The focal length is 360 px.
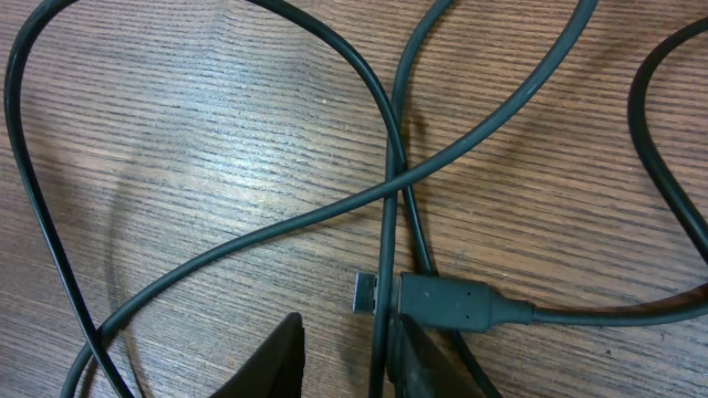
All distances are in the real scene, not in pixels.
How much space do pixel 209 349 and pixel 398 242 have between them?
7.4cm

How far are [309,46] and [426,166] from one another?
6.4cm

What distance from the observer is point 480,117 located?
0.11 meters

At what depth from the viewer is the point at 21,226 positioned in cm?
14.2

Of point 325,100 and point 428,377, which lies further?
point 325,100

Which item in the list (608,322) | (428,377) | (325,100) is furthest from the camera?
(325,100)

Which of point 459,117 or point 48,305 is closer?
point 459,117

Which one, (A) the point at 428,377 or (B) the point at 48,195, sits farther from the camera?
(B) the point at 48,195

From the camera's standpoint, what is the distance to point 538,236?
0.10m

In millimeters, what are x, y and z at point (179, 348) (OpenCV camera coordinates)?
(-59, 53, 124)

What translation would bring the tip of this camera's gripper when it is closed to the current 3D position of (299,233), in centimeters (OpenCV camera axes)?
(-1.7, -2.3, 2.5)

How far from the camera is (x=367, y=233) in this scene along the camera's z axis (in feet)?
0.38

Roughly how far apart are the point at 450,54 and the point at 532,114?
3.2 cm

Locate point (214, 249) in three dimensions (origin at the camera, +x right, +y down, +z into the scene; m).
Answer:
(-0.047, 0.018, 0.123)

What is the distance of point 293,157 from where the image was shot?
0.12m

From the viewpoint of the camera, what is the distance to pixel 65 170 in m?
0.14

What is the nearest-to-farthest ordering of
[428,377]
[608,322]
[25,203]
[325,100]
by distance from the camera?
[428,377]
[608,322]
[325,100]
[25,203]

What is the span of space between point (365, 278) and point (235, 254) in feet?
0.15

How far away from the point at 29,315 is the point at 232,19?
13.8cm

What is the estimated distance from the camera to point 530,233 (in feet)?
0.35

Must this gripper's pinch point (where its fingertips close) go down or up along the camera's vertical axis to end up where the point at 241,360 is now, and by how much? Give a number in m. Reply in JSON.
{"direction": "down", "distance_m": 0.020}

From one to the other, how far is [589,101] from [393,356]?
94mm

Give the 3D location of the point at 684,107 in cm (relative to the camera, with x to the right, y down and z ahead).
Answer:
(9.5, -2.6, 10.1)

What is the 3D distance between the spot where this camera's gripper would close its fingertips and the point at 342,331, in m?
0.02

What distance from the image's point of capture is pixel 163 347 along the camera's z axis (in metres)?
0.12

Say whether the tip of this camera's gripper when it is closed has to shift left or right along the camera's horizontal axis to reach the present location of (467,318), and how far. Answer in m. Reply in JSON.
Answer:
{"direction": "right", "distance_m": 0.033}

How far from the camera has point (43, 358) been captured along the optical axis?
135 millimetres
